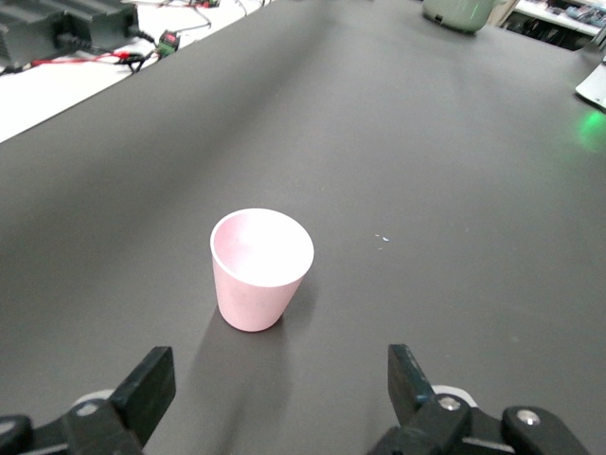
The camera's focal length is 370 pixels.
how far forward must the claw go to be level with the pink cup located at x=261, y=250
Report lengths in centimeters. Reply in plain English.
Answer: Along the gripper's pointing direction, the pink cup located at x=261, y=250 lies ahead of the fingertips by 15.2 cm.
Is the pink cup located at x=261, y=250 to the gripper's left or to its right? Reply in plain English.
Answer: The pink cup located at x=261, y=250 is positioned to the gripper's left.
